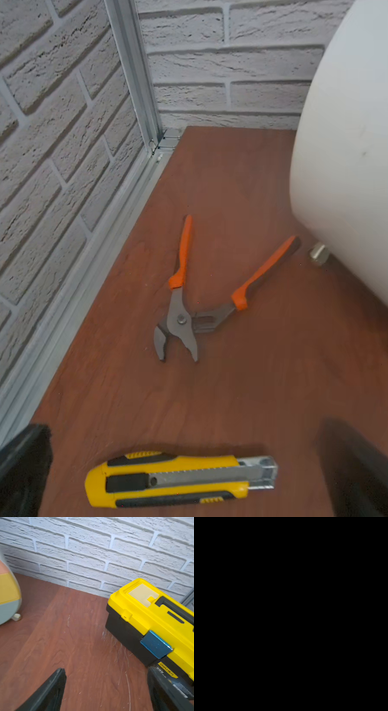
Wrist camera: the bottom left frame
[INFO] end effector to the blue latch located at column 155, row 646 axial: 15.9 cm
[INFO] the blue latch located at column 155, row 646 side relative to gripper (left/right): right
